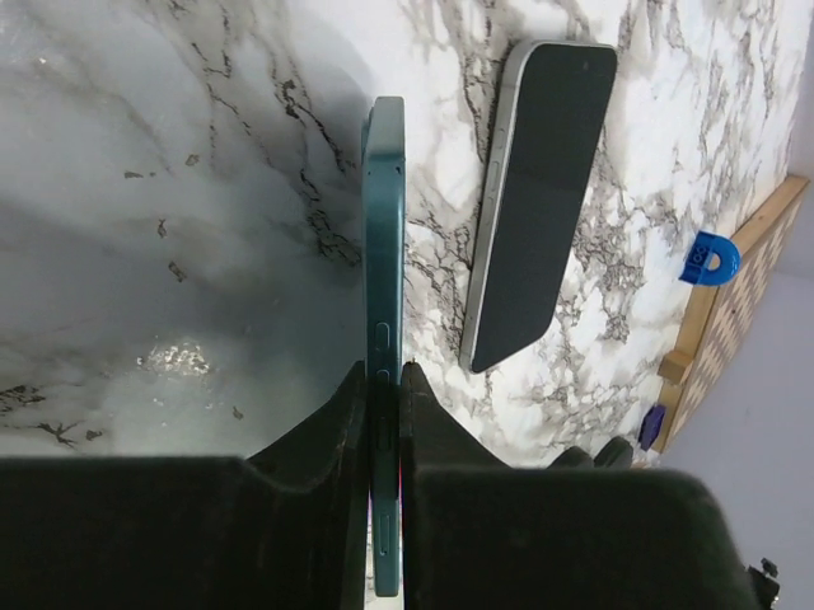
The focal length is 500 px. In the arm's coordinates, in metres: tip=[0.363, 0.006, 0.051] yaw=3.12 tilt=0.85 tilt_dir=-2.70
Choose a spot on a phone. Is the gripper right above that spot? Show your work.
Phone: pixel (557, 83)
Where the gripper would land: (321, 331)
Gap right in the picture: about 0.109 m
Gap up in the picture: about 0.070 m
Picture right, in the arm's axes = (cos(yaw), sin(yaw)) = (cos(3.12), sin(3.12)) = (-1.000, 0.022)
Picture up, in the arm's axes = (-sin(yaw), cos(yaw)) = (-0.022, -1.000)
Move = gap right * picture right + gap up * picture up = 0.109 * (-1.000, 0.022) + 0.070 * (-0.022, -1.000) = (-0.111, -0.068) m
New position = tip + move = (0.363, 0.006) + (-0.111, -0.068) = (0.252, -0.062) m
Length of the move = sqrt((-0.111)^2 + (-0.068)^2) = 0.130 m
Lined up (within 0.02 m)? 0.130 >= 0.02, so no
